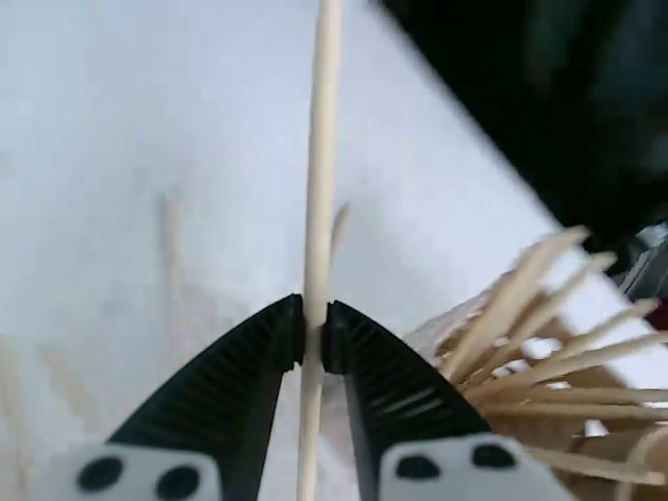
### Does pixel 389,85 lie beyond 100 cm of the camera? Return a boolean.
False

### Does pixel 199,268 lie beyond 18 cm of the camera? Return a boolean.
True

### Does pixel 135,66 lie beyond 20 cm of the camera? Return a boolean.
True

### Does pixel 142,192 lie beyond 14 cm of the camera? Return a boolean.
True

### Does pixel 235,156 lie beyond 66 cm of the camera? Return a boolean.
False

